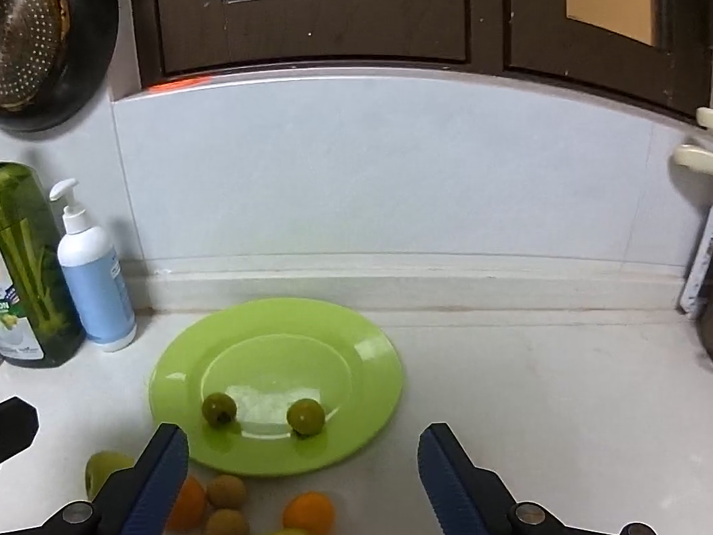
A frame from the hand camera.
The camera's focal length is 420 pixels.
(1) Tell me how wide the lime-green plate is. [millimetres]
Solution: 218
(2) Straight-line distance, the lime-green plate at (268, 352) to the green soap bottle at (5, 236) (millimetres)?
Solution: 283
